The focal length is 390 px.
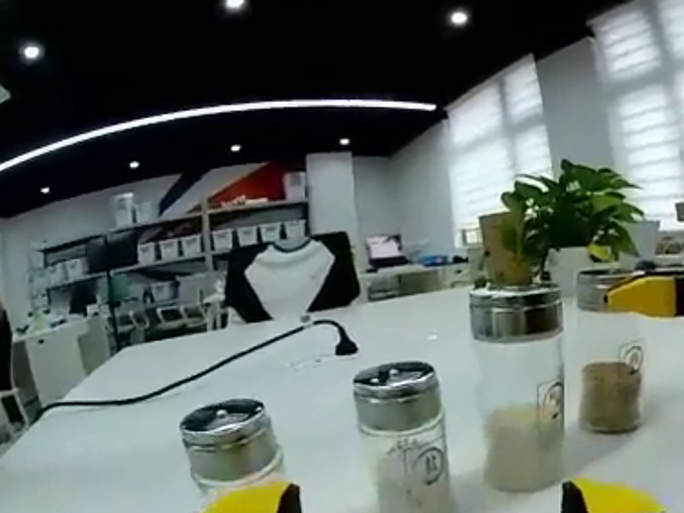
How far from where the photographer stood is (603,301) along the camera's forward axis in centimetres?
21.4

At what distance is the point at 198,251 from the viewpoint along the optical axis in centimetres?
491.4

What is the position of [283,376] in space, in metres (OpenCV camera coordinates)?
(-0.087, 0.165, 0.521)

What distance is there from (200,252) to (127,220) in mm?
1193

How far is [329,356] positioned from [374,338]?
130 millimetres

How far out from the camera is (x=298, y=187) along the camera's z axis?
534.0 centimetres

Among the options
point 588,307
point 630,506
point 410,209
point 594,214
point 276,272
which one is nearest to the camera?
point 630,506

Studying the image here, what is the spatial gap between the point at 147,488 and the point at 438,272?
3.066 metres

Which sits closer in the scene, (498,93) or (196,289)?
(498,93)

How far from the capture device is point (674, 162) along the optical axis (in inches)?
66.65

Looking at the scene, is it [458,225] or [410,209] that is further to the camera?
[410,209]

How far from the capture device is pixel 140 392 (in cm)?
51.9

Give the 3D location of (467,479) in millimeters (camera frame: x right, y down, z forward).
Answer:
(76, 144, 207)

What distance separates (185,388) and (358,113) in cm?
503.6

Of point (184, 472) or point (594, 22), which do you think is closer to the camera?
point (184, 472)

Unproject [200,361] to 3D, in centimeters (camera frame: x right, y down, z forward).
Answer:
(-28.4, 19.0, 69.4)

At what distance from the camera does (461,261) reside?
3511 millimetres

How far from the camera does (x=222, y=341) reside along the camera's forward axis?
89.9 cm

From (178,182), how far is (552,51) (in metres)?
4.883

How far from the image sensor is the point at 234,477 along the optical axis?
0.140 metres

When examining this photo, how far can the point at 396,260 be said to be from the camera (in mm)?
3501

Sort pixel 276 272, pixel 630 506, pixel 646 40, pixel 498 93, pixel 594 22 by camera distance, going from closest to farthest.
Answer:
pixel 630 506 → pixel 276 272 → pixel 646 40 → pixel 594 22 → pixel 498 93

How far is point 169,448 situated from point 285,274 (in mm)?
1004
